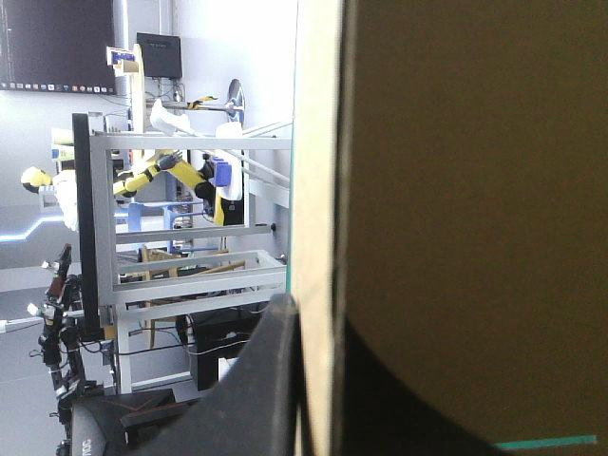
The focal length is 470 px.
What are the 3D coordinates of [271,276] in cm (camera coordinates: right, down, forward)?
(-13.0, 32.4, 208.8)

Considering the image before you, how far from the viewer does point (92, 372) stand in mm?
2215

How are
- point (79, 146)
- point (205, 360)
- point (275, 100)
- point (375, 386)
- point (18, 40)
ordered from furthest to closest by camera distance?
1. point (18, 40)
2. point (275, 100)
3. point (205, 360)
4. point (79, 146)
5. point (375, 386)

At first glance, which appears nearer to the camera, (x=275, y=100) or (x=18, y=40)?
(x=275, y=100)

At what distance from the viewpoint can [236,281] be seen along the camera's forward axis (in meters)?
2.02

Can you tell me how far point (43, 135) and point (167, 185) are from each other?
4.473ft

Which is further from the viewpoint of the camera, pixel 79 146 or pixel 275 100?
pixel 275 100

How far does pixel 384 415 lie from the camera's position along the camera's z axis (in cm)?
6.7

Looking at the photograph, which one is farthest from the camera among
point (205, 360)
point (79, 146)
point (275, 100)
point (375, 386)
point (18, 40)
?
point (18, 40)

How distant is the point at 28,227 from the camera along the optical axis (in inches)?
194.31

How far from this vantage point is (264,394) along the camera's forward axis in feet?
0.24

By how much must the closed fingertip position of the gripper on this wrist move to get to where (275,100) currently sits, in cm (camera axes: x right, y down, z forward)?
(-16.1, -71.3, 295.2)

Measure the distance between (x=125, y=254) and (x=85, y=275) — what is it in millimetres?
2603

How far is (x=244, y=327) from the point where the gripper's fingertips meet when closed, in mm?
2270

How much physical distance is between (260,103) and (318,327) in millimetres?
3292

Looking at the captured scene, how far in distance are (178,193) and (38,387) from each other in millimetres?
2192

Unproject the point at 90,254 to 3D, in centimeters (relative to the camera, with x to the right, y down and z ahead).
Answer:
(-76.1, 18.1, 171.8)

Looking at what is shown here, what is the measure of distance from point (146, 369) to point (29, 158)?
330.8cm

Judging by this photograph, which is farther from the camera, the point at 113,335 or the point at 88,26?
the point at 88,26

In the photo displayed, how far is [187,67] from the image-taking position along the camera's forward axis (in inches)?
192.82

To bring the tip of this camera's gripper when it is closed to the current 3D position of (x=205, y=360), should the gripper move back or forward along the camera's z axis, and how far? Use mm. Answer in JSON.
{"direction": "forward", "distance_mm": 2119}

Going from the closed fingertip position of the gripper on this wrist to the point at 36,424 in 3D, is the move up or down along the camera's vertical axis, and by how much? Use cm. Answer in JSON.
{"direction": "down", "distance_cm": 157.2}

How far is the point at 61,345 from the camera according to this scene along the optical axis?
2009 millimetres

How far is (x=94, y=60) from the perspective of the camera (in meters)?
5.11

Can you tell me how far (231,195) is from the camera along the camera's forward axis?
3210 millimetres

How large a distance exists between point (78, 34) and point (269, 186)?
333.2cm

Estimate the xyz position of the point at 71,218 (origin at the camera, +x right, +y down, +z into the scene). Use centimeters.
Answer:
(-132.7, 8.5, 275.1)
